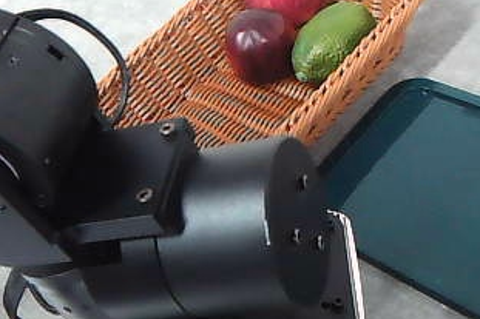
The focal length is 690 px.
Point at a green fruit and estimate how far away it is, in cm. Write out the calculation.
Pixel: (329, 37)
Opposite edges: (295, 71), (362, 5)
Span in the image = √((362 − 295)² + (71 − 5)²) = 94 px
Real span ≈ 7.5 cm
Distance = focal length × real span ÷ span in the image = 690 × 7.5 ÷ 94 = 55.1 cm
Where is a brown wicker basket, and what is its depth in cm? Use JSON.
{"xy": [185, 79], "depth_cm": 62.0}
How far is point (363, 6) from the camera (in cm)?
56.0
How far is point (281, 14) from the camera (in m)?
0.598
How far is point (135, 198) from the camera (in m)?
0.231
